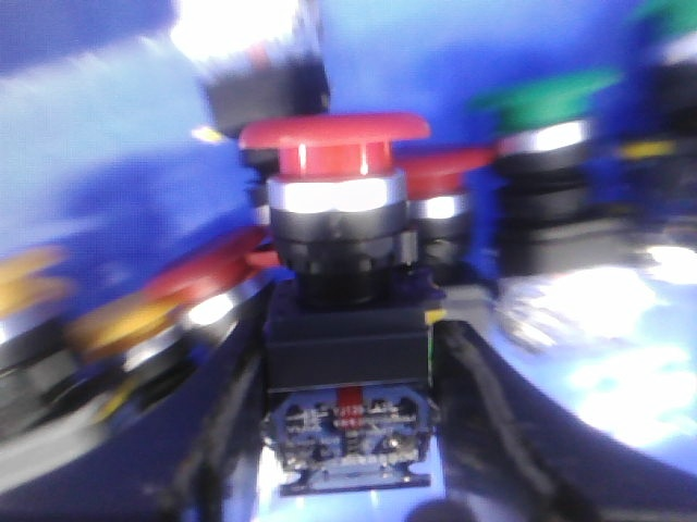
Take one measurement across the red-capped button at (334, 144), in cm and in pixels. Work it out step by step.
Physical size: about 1.2 cm
Edges: (334, 115), (335, 177)
Apparent size = sqrt((335 - 334)^2 + (177 - 115)^2) = 62 px
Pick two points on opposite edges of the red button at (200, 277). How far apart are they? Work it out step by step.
Physical size: about 3.4 cm
Edges: (162, 298), (255, 247)
Apparent size = sqrt((255 - 162)^2 + (298 - 247)^2) = 106 px
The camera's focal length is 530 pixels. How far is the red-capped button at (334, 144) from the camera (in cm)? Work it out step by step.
Depth = focal length * physical size / apparent size = 530 * 1.2 / 62 = 10.3 cm
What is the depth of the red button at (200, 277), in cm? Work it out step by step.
Depth = focal length * physical size / apparent size = 530 * 3.4 / 106 = 17.0 cm
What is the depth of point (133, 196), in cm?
19.0
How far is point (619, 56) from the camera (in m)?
0.18
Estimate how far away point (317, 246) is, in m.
0.10
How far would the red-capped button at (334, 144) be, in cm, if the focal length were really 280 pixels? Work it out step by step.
Depth = focal length * physical size / apparent size = 280 * 1.2 / 62 = 5.4 cm
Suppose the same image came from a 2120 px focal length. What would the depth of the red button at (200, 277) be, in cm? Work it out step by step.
Depth = focal length * physical size / apparent size = 2120 * 3.4 / 106 = 68.0 cm
